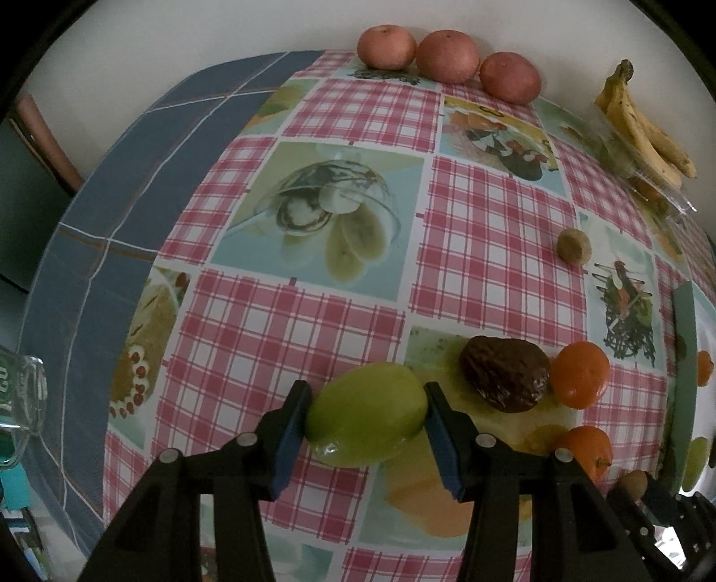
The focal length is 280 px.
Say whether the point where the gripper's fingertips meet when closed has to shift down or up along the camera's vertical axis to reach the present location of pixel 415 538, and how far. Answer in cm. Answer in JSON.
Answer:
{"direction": "down", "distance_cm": 7.8}

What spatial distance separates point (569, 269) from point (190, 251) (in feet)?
0.843

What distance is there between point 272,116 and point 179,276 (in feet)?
0.560

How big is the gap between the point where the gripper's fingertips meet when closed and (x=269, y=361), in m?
0.048

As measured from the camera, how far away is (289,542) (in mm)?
101

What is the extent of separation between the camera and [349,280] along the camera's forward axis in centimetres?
14.5

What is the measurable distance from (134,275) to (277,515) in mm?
184

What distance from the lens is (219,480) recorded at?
0.056m

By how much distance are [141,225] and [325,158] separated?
16.0 cm

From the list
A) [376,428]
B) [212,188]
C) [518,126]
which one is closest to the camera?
[376,428]

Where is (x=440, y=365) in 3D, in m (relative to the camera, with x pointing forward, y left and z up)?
(0.131, -0.038, -0.025)

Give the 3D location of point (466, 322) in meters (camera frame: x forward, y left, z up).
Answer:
(0.138, -0.054, -0.004)

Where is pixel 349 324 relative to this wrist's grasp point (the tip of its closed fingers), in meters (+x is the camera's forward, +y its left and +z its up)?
(0.007, 0.006, 0.030)

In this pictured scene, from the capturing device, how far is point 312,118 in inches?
7.55

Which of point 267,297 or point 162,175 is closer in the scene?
point 267,297

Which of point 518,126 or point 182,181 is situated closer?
point 182,181

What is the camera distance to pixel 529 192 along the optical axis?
16.6 centimetres

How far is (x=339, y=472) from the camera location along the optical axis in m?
0.115

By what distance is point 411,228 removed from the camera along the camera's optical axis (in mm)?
156

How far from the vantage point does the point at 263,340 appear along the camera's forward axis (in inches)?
5.32

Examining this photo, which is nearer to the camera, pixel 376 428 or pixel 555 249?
pixel 376 428

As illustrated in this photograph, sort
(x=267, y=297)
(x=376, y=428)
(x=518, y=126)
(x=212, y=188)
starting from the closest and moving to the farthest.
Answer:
1. (x=376, y=428)
2. (x=267, y=297)
3. (x=212, y=188)
4. (x=518, y=126)

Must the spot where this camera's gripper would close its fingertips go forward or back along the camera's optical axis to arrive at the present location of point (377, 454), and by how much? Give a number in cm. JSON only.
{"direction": "back", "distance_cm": 3.7}

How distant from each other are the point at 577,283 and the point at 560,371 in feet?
0.251

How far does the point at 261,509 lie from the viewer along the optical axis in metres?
0.107

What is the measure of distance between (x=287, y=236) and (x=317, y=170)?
5.8 cm

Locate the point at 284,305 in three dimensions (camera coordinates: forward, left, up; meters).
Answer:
(0.141, 0.041, 0.005)
